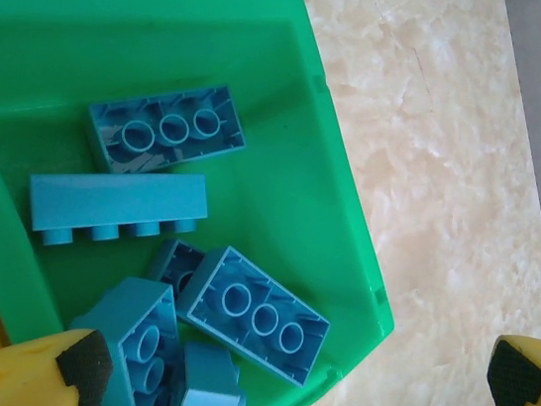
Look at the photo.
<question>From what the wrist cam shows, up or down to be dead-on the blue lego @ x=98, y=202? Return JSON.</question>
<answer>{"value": "up"}</answer>
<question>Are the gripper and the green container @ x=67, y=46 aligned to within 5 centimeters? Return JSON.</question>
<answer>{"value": false}</answer>
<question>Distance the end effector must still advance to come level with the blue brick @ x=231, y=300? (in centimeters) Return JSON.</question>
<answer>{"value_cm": 5.6}</answer>
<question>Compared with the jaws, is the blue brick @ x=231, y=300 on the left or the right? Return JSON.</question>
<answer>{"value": "left"}</answer>
